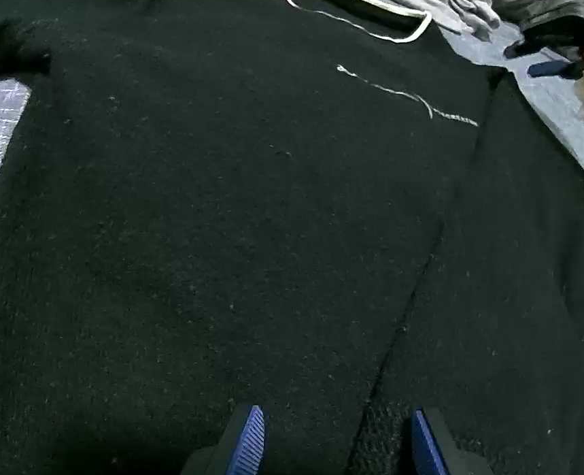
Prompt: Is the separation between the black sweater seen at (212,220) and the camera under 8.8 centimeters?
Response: No

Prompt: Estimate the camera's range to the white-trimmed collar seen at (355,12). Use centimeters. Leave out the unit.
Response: 37.4

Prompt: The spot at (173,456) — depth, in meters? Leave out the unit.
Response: 0.099

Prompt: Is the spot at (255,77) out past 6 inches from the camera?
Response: Yes

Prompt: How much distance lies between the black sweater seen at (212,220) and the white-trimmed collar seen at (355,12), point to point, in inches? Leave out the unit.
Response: 12.8

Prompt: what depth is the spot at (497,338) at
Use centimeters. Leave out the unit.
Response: 15.9

